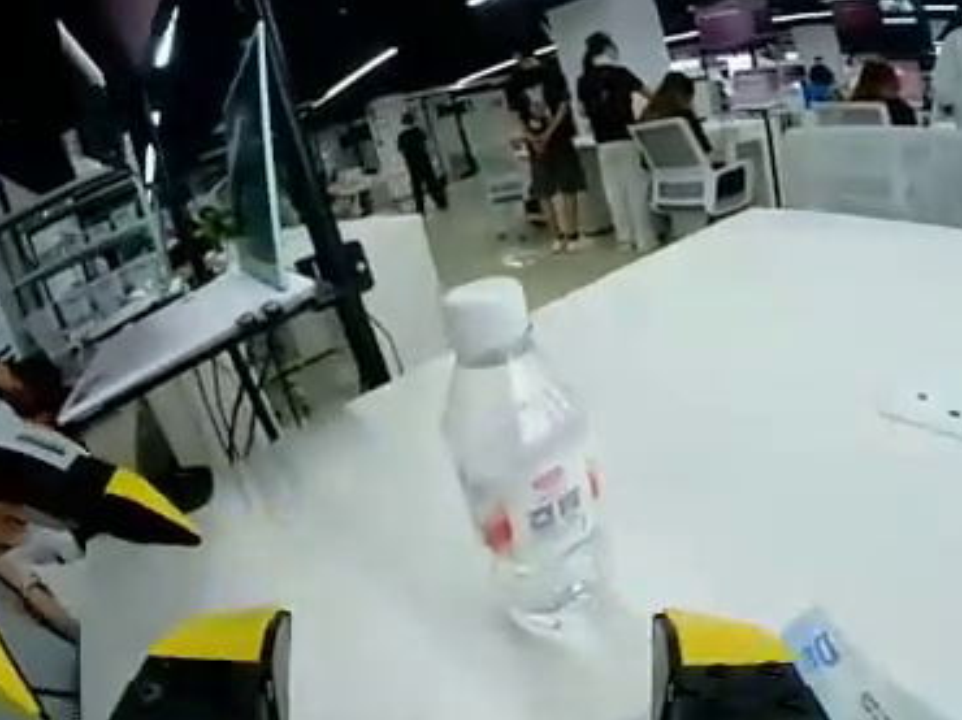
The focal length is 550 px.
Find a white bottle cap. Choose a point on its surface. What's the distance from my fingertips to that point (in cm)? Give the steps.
Where the fingertips would meet: pixel (510, 600), depth ≈ 12.8 cm
White bottle cap: pixel (487, 318), depth ≈ 19.8 cm
Forward = object depth - fingertip depth = 19.8 - 12.8 = 7.0 cm
Right of the fingertips ≈ -0.3 cm
Down from the fingertips ≈ -7.6 cm
Total distance = √(forward² + right² + down²) = √(7.0² + (-0.3)² + (-7.6)²) = 10.3 cm
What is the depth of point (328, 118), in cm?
469.2
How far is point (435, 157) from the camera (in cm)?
484.4
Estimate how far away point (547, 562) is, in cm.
22.7
